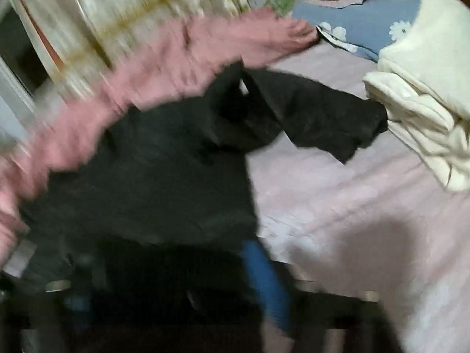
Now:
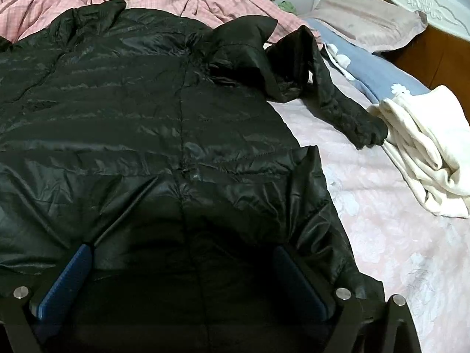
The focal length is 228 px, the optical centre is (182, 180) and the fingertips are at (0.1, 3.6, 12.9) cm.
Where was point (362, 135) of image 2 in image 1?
[341, 148]
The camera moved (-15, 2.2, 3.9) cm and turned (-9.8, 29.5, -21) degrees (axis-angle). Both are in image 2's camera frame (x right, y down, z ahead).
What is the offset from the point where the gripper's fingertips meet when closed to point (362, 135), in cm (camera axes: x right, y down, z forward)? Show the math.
Match in image 1: (341, 148)
Lens distortion: too large to triangulate
Depth ~ 20.2 cm
Right of the camera ~ 21.2 cm
Down from the camera ~ -5.3 cm
Offset = (right, down, depth) - fingertips = (21.2, -5.3, 20.2) - (0.1, 3.6, 12.9) = (21.1, -8.9, 7.3) cm
Between the fingers? no
